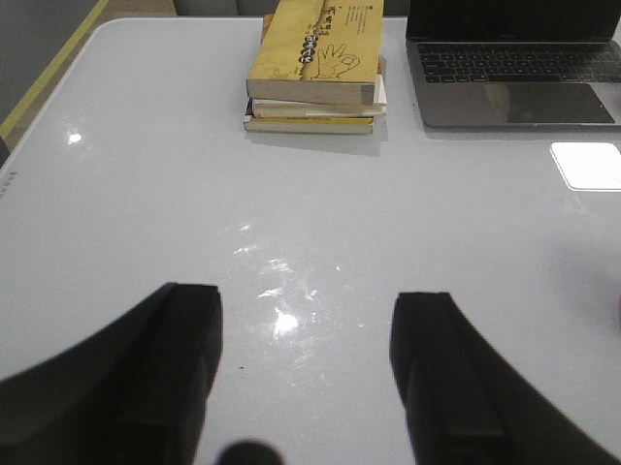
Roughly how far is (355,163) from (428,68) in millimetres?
215

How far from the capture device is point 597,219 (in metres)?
0.470

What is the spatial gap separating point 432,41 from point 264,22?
0.252 metres

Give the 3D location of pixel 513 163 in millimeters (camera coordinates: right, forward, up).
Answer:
(223, 529, 53)

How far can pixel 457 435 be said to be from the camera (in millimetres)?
72

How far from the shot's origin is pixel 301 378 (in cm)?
36.2

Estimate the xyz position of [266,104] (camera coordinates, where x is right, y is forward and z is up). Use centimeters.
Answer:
(-5.2, 55.1, 12.4)

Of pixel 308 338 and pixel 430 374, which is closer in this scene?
pixel 430 374

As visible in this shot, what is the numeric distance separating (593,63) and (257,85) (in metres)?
0.464

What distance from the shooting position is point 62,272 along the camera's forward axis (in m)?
0.431

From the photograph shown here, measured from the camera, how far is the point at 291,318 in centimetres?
39.7

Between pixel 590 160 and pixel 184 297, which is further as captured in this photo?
pixel 590 160

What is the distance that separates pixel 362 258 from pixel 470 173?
169 millimetres

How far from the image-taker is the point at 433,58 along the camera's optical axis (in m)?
0.667

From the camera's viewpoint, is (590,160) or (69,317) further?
(590,160)

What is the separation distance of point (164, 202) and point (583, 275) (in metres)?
0.403

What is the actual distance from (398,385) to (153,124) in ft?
1.784

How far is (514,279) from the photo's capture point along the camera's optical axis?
42.2 cm

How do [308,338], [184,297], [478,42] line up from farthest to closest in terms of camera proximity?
[478,42] > [308,338] > [184,297]

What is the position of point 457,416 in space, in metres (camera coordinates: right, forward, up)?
(0.023, 0.075, -0.032)

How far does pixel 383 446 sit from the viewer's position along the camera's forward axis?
0.328m

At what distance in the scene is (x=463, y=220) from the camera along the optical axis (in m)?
0.471

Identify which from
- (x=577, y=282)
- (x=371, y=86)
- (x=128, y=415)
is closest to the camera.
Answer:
(x=128, y=415)
